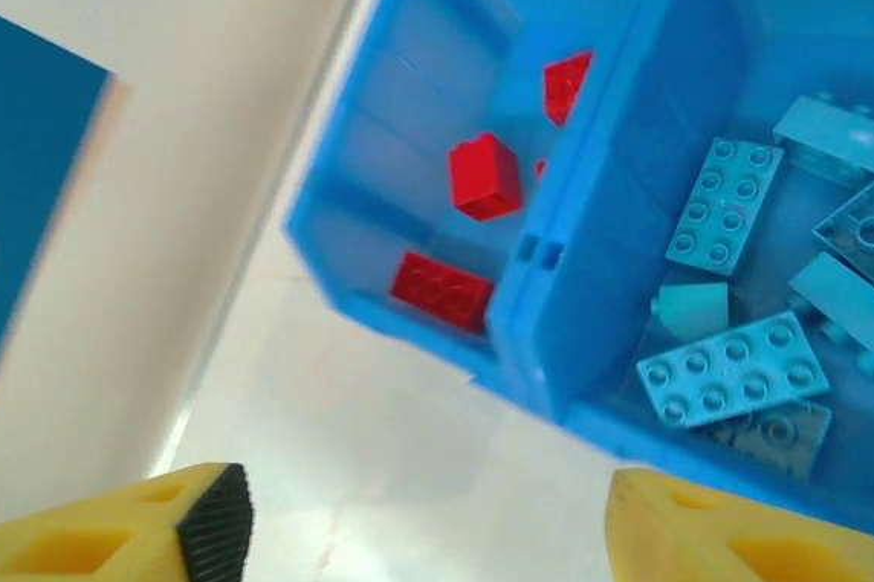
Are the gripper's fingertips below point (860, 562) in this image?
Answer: no
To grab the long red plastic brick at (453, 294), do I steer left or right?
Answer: right
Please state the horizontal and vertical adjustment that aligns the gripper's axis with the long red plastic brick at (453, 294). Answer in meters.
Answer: 0.017 m to the right, then 0.096 m down
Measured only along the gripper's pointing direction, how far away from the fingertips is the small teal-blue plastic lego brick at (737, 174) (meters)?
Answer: 0.203 m
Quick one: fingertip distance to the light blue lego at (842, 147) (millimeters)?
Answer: 246 mm
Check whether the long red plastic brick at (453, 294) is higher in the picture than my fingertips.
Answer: yes
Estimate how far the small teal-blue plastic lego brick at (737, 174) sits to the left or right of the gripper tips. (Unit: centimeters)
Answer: 14.6 cm to the right
